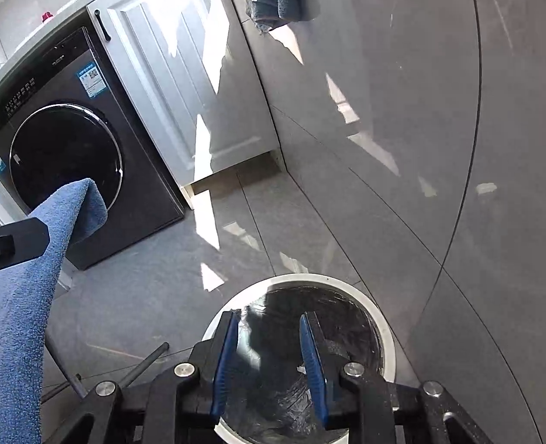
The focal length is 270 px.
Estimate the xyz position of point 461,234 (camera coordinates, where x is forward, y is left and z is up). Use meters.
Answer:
(0.217, -0.188, -0.006)

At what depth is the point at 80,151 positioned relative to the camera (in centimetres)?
68.0

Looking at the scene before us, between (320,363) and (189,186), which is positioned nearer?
(320,363)

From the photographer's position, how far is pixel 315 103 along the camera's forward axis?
462 mm

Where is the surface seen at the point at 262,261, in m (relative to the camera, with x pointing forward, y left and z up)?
(0.756, 0.031, -0.114)

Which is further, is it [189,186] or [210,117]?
[189,186]

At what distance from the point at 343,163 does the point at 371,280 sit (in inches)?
10.47

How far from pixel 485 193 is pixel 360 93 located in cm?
20.1

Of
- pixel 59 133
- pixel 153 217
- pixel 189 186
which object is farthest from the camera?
pixel 189 186

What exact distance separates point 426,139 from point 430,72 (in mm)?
70

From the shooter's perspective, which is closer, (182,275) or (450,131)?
(450,131)

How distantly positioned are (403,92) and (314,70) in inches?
8.66

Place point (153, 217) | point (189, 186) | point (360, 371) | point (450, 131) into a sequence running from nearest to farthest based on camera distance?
1. point (360, 371)
2. point (450, 131)
3. point (153, 217)
4. point (189, 186)

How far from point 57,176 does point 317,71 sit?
0.875 m

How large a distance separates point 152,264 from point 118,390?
2.972 feet

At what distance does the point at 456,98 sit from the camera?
158mm

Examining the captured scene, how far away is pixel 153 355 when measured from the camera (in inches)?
20.75

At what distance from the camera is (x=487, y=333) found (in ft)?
0.645

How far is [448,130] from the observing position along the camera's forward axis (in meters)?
0.185

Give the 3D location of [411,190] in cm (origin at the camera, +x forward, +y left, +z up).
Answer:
(28.7, -16.5, 4.1)

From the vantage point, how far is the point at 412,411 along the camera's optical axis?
5.6cm

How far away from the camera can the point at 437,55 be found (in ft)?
0.495

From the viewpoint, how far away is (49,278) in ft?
0.721
